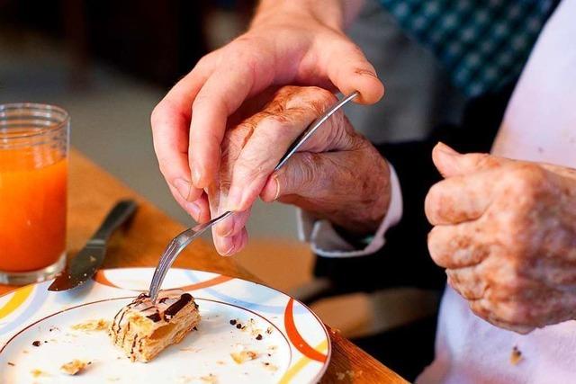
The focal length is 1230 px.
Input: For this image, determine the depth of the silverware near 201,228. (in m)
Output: About 0.794 m
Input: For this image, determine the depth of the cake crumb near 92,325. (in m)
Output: About 0.778 m
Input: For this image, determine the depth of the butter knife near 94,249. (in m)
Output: About 0.896 m
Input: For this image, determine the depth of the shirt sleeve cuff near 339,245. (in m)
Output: About 0.962 m
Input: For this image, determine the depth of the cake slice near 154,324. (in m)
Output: About 0.749 m
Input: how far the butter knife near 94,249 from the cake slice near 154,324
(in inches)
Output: About 6.4 in
